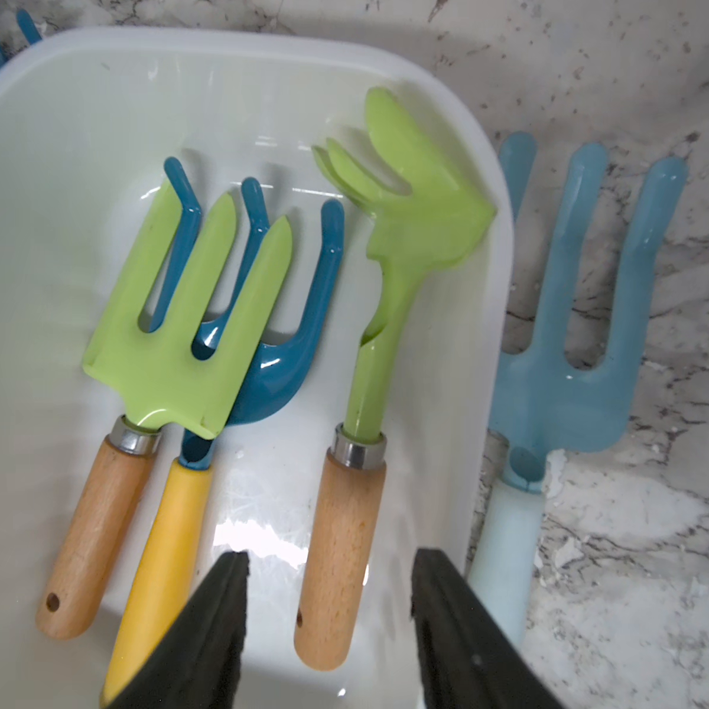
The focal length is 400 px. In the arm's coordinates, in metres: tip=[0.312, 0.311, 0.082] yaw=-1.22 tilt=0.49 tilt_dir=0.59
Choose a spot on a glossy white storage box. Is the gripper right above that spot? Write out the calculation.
Glossy white storage box: pixel (111, 99)
Going straight down, the gripper lands at: (332, 533)
Offset right in the picture ≈ -0.070 m
Offset up in the picture ≈ 0.124 m
Picture right, in the arm's axes = (cos(yaw), sin(yaw)) = (cos(-1.22), sin(-1.22)) = (0.344, -0.939)
Picture up, in the arm's axes = (-sin(yaw), cos(yaw)) = (0.939, 0.344)
Move = offset right * picture right + offset up * picture up = -0.070 * (0.344, -0.939) + 0.124 * (0.939, 0.344) = (0.092, 0.108) m
Target = tip + move = (0.312, 0.311) + (0.092, 0.108) = (0.404, 0.419) m
Distance to move = sqrt(0.092^2 + 0.108^2) = 0.142 m
Lined up (within 0.02 m)? 0.142 >= 0.02, so no
